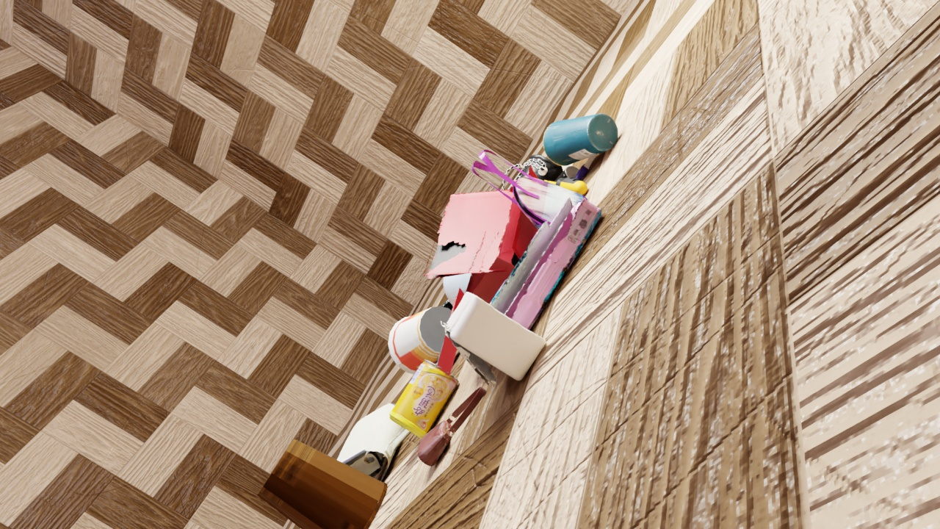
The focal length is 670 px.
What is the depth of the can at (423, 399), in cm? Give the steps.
Edges: (441, 370), (405, 429)
True size ~ 10.7 cm
Apparent size = sqrt((441 - 405)**2 + (429 - 370)**2) = 69 px
Depth = focal length * true size / apparent size = 670 * 10.7 / 69 = 103.9 cm
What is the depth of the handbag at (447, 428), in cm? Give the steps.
Edges: (479, 387), (425, 464)
True size ~ 12.0 cm
Apparent size = sqrt((479 - 425)**2 + (464 - 387)**2) = 94 px
Depth = focal length * true size / apparent size = 670 * 12.0 / 94 = 85.5 cm
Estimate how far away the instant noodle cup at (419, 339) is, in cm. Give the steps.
Edges: (413, 314), (413, 373)
True size ~ 11.6 cm
Apparent size = 373 - 314 = 59 px
Depth = focal length * true size / apparent size = 670 * 11.6 / 59 = 131.7 cm
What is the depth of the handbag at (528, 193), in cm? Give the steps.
Edges: (480, 152), (557, 217)
True size ~ 14.4 cm
Apparent size = sqrt((557 - 480)**2 + (217 - 152)**2) = 101 px
Depth = focal length * true size / apparent size = 670 * 14.4 / 101 = 95.5 cm
